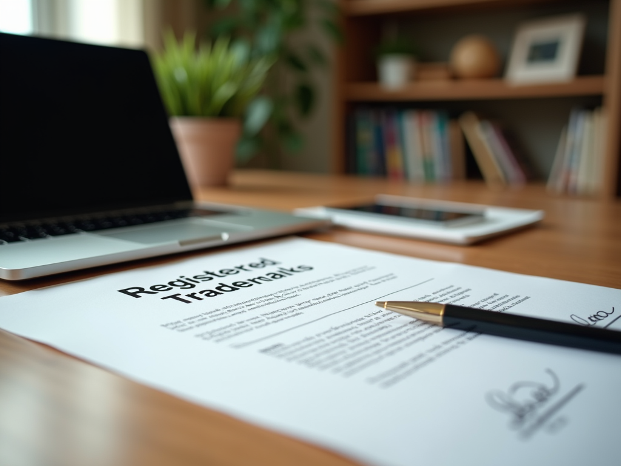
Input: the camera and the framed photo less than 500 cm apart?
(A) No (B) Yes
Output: B
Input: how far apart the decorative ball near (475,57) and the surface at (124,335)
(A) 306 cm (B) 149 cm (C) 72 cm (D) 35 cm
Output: B
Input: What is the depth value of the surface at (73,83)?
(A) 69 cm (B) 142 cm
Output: B
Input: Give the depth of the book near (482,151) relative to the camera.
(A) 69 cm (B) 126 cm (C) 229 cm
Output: C
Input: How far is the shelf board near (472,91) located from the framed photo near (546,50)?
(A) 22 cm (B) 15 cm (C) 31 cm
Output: A
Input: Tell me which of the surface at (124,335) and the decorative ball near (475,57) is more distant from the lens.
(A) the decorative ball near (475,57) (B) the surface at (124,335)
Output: A
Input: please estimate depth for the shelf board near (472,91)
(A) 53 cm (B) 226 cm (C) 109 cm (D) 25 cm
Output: B
